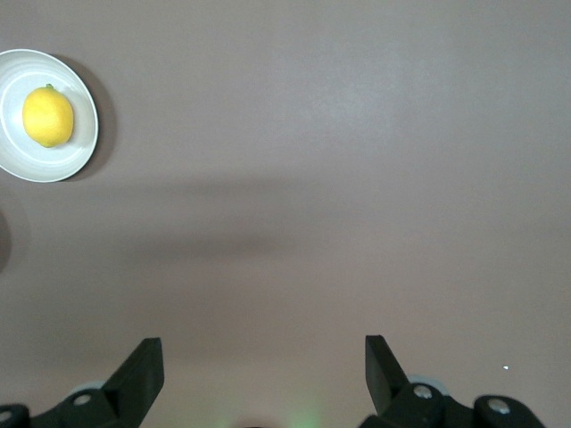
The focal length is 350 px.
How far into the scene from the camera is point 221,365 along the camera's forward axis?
2.081ft

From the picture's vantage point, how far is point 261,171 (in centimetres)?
56.0

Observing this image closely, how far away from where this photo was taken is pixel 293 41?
518 mm

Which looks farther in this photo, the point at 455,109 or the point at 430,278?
the point at 430,278

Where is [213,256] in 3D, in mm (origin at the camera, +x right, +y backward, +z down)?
(-127, -591, 70)

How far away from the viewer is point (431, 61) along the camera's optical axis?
519 millimetres

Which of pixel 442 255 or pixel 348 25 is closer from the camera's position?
pixel 348 25

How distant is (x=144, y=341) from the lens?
0.465 feet

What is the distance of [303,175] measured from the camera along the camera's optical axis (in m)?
0.560

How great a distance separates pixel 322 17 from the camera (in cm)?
50.9

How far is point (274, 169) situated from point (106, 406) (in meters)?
0.478

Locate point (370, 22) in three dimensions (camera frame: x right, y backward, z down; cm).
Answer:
(12.3, -50.9, -28.7)

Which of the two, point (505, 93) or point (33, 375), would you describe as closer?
point (505, 93)

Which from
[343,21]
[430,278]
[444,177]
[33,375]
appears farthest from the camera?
[33,375]

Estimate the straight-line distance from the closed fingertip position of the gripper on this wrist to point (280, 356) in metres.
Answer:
0.502

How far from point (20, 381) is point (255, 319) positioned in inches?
18.52

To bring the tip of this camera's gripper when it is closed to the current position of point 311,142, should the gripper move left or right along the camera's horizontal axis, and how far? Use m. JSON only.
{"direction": "right", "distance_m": 0.049}

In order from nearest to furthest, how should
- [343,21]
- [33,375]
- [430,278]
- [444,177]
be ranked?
1. [343,21]
2. [444,177]
3. [430,278]
4. [33,375]

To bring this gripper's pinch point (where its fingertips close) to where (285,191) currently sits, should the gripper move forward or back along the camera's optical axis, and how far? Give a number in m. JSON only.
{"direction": "forward", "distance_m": 0.402}

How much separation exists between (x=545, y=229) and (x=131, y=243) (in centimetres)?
69.7

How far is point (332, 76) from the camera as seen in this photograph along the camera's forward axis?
52.7cm

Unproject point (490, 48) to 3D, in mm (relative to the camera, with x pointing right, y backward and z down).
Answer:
(304, -513, -251)

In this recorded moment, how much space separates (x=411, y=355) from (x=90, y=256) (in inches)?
23.47

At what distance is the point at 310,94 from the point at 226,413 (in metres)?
0.599

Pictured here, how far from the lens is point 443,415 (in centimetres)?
9.7

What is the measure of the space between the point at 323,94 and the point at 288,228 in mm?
220

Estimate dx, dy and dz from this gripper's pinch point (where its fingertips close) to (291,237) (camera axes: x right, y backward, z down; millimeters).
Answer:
(17, -418, -22)
